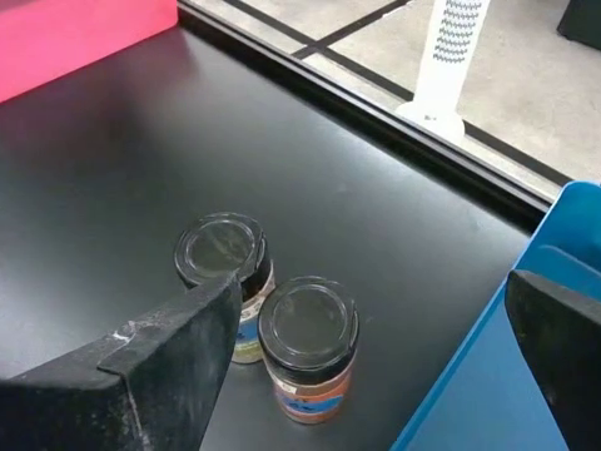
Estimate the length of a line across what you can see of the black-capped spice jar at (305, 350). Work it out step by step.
Real size ≈ 3.7 cm
Edges: (264, 350), (354, 350)
Size in pixels = 354 - 264 = 90 px
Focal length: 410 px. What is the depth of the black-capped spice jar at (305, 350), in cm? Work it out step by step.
Distance from the camera = focal length × real size / size in pixels = 410 × 3.7 / 90 = 16.9 cm
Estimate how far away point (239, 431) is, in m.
0.241
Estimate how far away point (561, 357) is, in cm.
8.5
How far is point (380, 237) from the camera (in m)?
0.329
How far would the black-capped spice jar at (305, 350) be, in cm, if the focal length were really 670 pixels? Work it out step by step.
Distance from the camera = focal length × real size / size in pixels = 670 × 3.7 / 90 = 27.5 cm
